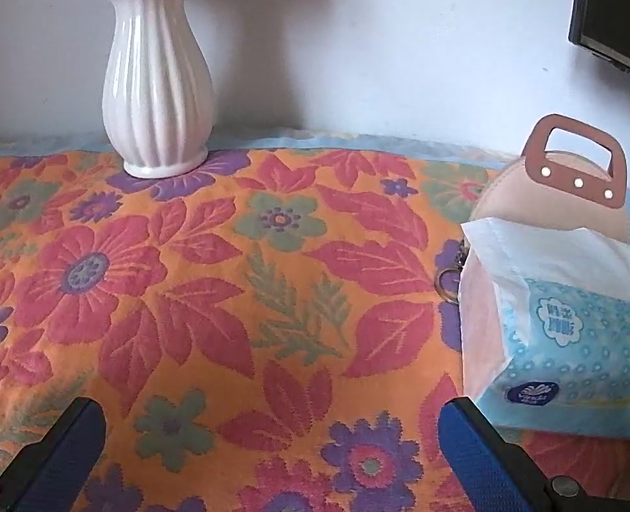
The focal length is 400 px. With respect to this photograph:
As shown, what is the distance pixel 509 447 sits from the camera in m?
0.078

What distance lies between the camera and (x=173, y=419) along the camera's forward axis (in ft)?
0.482

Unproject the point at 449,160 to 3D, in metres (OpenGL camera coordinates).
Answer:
(0.132, 0.094, -0.366)

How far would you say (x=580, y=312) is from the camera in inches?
5.13

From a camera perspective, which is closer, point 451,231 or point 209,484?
point 209,484

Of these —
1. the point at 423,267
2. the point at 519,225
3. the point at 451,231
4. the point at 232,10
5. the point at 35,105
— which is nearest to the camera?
the point at 519,225

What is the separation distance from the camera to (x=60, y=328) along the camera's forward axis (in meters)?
0.175

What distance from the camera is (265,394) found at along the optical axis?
0.162 metres

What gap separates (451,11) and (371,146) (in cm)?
17.3

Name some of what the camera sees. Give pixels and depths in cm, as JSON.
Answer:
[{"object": "white ribbed vase", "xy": [158, 88], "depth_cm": 25.4}, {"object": "pink handled bag", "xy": [568, 191], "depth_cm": 19.6}, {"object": "soft tissue pack", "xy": [587, 333], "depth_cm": 12.2}]

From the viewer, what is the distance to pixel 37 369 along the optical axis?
0.504 feet

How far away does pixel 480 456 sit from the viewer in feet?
0.267

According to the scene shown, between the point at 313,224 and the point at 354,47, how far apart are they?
21.7 cm

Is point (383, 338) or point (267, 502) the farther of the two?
point (383, 338)

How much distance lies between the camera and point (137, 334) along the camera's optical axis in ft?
0.588

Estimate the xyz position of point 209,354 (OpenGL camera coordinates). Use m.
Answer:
(-0.048, -0.046, -0.176)

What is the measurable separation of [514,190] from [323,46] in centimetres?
25.2

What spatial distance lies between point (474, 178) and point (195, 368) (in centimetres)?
28.8
